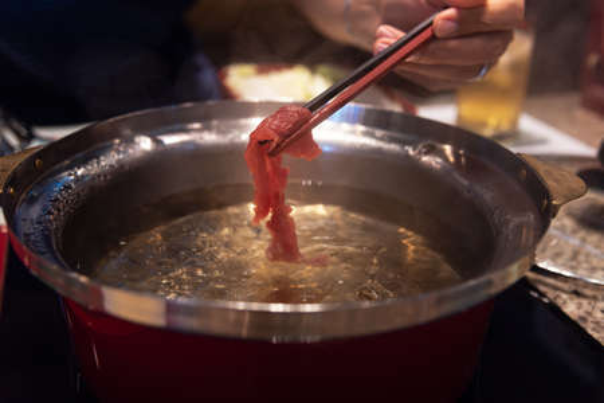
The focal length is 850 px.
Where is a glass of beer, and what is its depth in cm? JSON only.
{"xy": [498, 92], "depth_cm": 83.2}
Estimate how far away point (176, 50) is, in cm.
96.0
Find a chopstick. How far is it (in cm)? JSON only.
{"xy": [357, 81], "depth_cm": 52.5}
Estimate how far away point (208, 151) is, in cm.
60.5
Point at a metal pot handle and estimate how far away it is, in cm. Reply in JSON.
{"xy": [556, 182], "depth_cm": 50.3}
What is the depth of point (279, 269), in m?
0.533
